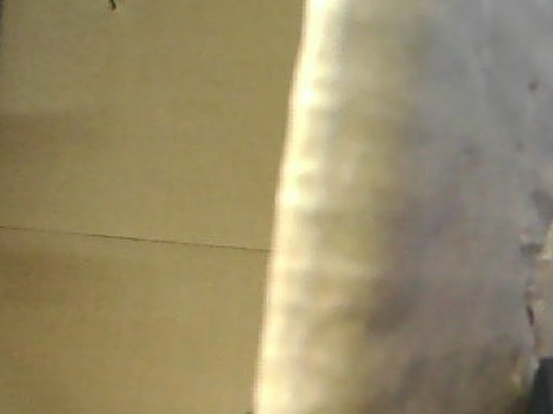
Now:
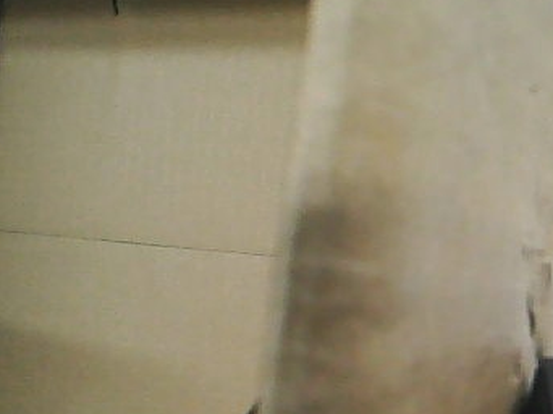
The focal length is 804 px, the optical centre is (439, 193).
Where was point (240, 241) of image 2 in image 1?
[241, 239]
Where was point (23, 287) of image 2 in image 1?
[27, 285]
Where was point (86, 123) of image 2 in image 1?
[88, 122]
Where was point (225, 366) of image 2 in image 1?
[228, 363]
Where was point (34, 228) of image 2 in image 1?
[37, 227]
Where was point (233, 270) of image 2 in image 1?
[235, 268]
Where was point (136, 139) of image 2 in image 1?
[138, 138]
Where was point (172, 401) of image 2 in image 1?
[175, 398]
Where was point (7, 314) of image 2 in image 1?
[11, 312]
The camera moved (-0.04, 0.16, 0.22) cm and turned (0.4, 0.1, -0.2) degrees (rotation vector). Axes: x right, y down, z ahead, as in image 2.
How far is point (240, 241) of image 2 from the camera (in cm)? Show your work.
In image 1: (241, 239)
Lens distortion: small
With the camera's turn undone = (241, 239) rotated by (-0.4, -0.1, 0.2) degrees = (239, 244)
Disparity in y = 244 − 241 = 3 px, too small to triangulate
Depth by eye ≈ 35.9 cm
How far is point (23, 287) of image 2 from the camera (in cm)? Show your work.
In image 1: (27, 285)
Lens distortion: small
With the camera's turn undone = (27, 285) rotated by (-0.4, -0.1, 0.2) degrees = (25, 289)
Disparity in x = 25 − 23 = 2 px, too small to triangulate
Depth by eye ≈ 40.0 cm
